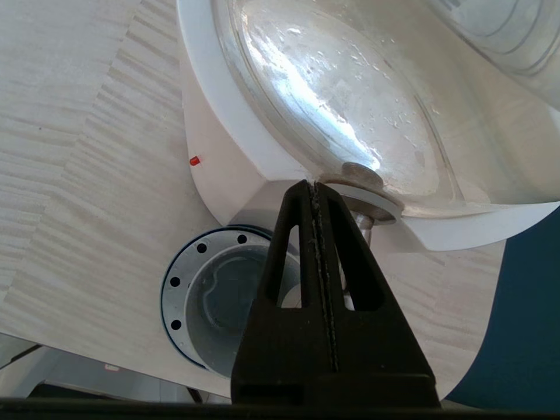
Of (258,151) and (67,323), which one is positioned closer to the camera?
(258,151)

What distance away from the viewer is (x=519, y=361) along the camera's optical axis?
74.5cm

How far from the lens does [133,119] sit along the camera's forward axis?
14.12 inches

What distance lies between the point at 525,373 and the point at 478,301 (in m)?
0.483

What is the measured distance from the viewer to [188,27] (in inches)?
5.26

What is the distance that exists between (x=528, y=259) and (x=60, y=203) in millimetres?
852

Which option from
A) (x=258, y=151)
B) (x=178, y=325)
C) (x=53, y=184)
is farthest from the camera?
(x=53, y=184)

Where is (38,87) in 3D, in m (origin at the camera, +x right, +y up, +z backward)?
(-0.225, 0.114, -0.344)

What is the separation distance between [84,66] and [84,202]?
5.14 inches

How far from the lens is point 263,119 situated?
0.433ft

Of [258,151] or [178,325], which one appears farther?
[178,325]

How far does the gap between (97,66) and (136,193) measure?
0.129 meters

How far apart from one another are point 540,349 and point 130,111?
0.862 meters

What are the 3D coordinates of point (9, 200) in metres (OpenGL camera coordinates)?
(-0.240, 0.009, -0.327)

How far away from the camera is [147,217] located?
0.350m

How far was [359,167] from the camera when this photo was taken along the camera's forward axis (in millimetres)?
129

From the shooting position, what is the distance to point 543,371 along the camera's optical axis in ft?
2.452

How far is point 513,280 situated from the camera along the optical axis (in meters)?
0.767

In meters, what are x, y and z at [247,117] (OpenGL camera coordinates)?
(-0.012, 0.032, -0.132)

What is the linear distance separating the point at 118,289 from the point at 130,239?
0.046m

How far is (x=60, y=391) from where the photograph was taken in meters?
0.770

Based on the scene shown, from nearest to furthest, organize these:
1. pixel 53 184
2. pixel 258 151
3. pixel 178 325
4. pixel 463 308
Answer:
pixel 258 151 → pixel 178 325 → pixel 53 184 → pixel 463 308
